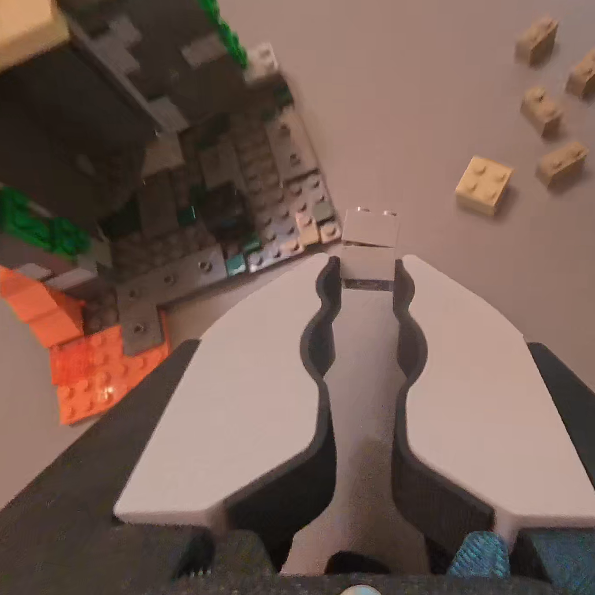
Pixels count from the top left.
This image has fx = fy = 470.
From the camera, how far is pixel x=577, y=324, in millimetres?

148 mm

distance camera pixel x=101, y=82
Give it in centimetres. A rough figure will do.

20 cm

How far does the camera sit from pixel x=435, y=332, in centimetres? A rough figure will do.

9 cm

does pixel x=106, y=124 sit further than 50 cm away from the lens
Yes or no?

No

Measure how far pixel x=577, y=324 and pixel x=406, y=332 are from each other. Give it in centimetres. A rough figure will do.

9 cm

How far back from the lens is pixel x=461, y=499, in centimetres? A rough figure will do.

6 cm

